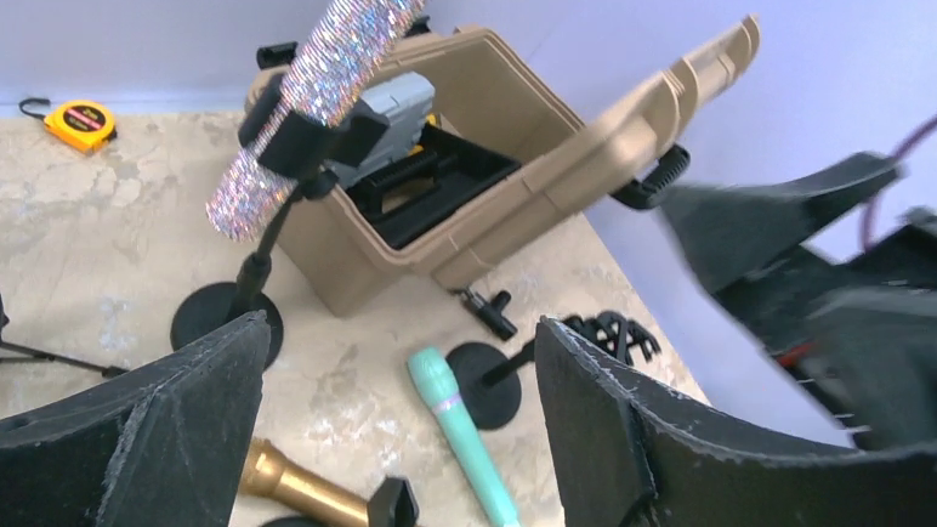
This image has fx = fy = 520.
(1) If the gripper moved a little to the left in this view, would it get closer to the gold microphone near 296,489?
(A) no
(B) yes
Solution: (B) yes
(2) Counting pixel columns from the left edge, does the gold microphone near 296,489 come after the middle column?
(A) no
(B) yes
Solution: (A) no
